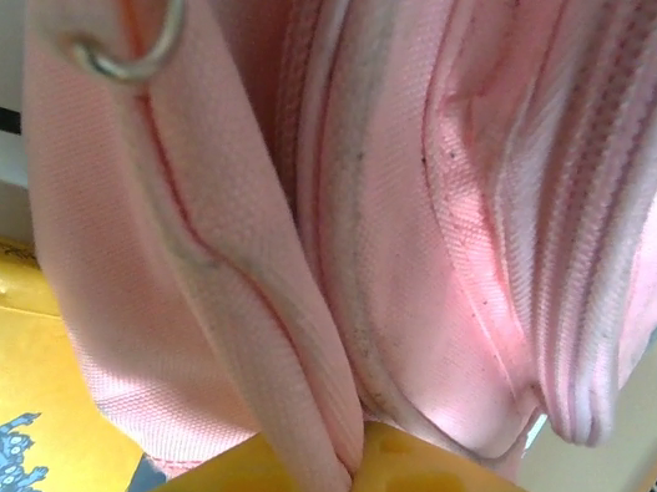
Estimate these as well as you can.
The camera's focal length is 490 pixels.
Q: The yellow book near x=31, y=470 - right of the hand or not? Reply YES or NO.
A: NO
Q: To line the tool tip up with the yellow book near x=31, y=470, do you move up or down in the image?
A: down
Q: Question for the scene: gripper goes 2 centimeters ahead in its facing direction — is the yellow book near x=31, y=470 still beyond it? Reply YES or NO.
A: NO
